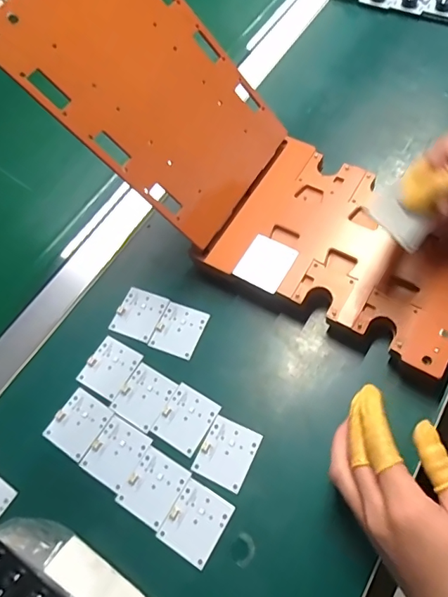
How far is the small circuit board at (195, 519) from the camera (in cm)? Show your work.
Edges: (215, 493), (178, 554)
Real size ≈ 5.6 cm
Size in pixels = √((215 − 178)² + (554 − 493)²) = 71 px
Focal length ≈ 460 px
Distance from the camera = focal length × real size ÷ size in pixels = 460 × 5.6 ÷ 71 = 36.3 cm
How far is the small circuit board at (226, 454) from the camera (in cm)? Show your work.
Edges: (241, 425), (213, 483)
Real size ≈ 5.4 cm
Size in pixels = √((241 − 213)² + (483 − 425)²) = 64 px
Distance from the camera = focal length × real size ÷ size in pixels = 460 × 5.4 ÷ 64 = 38.8 cm
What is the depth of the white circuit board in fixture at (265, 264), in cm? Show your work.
Edges: (277, 240), (252, 285)
Real size ≈ 4.7 cm
Size in pixels = √((277 − 252)² + (285 − 240)²) = 51 px
Distance from the camera = focal length × real size ÷ size in pixels = 460 × 4.7 ÷ 51 = 42.4 cm
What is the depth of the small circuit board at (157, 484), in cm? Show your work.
Edges: (172, 460), (134, 516)
Real size ≈ 5.5 cm
Size in pixels = √((172 − 134)² + (516 − 460)²) = 68 px
Distance from the camera = focal length × real size ÷ size in pixels = 460 × 5.5 ÷ 68 = 37.2 cm
